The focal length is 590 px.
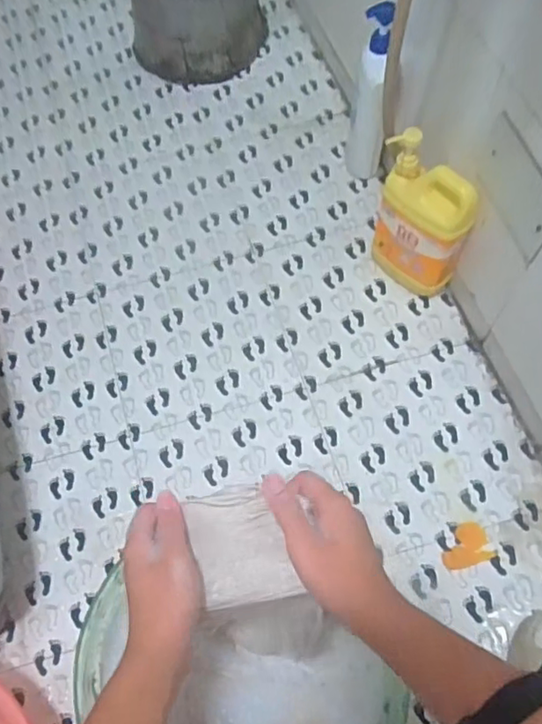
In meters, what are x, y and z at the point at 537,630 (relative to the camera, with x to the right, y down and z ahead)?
(0.346, 0.351, 0.747)

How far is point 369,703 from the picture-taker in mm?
548

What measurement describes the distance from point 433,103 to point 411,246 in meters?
0.21

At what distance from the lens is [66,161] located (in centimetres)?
124.1

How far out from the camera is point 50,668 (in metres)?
0.75

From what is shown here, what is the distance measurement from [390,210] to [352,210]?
20.4 centimetres

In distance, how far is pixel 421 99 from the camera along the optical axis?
3.342ft

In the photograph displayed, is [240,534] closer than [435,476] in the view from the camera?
Yes

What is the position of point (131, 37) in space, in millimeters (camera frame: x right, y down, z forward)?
(-323, -724, 1444)

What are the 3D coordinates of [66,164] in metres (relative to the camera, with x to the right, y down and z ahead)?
(-0.417, -0.391, 1.238)

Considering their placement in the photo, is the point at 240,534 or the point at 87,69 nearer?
the point at 240,534

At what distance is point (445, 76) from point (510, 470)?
58.8 cm

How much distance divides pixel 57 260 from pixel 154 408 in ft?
1.22

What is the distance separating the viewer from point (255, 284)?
1.09m

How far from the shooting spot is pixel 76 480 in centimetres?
89.1

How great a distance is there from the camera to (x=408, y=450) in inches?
36.18

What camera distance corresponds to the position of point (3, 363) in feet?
3.29

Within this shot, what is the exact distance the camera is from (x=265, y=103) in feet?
4.34

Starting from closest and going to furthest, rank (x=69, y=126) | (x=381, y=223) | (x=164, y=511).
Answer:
(x=164, y=511)
(x=381, y=223)
(x=69, y=126)

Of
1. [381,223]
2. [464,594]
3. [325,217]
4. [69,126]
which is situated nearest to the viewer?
[464,594]

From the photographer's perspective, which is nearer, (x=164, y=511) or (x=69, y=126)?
(x=164, y=511)

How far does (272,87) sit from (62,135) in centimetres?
45.3

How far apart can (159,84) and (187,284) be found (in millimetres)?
546
